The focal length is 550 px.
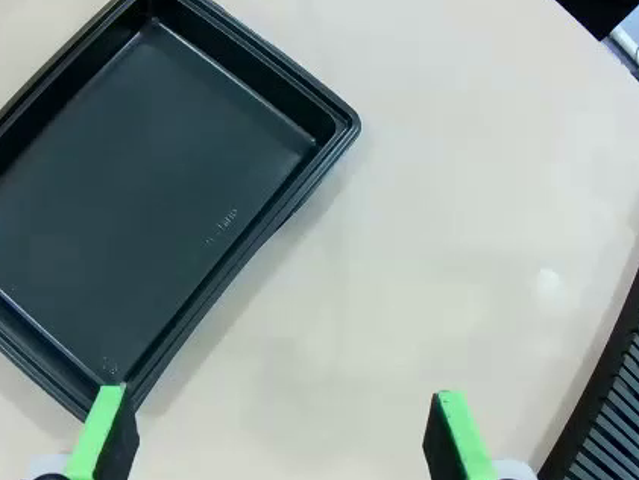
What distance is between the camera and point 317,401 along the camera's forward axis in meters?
0.262

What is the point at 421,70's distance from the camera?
0.309 meters

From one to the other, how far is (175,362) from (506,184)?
0.693ft

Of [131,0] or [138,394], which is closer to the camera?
[138,394]

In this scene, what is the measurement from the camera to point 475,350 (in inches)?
11.30

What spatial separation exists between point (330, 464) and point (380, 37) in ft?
0.788

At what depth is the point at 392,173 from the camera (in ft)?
0.960

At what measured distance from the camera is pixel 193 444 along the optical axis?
0.244 meters

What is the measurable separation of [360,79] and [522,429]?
22.0 centimetres

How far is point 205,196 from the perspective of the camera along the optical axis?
0.264m

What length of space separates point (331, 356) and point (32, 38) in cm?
23.7

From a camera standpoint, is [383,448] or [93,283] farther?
[383,448]

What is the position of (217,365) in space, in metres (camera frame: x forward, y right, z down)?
(0.254, -0.049, 0.061)

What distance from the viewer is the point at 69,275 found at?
24.1 centimetres

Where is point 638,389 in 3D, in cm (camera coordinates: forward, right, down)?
(28.5, 19.7, 9.0)

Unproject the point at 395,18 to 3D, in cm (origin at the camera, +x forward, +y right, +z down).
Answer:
(31.2, 4.8, -13.5)

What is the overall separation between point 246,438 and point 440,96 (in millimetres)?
219

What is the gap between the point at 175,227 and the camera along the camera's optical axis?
25.8 cm

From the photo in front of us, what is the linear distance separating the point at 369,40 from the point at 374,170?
8.2 centimetres

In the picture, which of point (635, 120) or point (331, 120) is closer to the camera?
point (331, 120)

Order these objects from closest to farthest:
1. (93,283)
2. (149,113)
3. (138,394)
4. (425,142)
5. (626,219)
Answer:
(138,394) → (93,283) → (149,113) → (425,142) → (626,219)

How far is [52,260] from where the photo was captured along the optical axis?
24.0 cm

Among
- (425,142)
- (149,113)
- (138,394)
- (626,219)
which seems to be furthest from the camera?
(626,219)
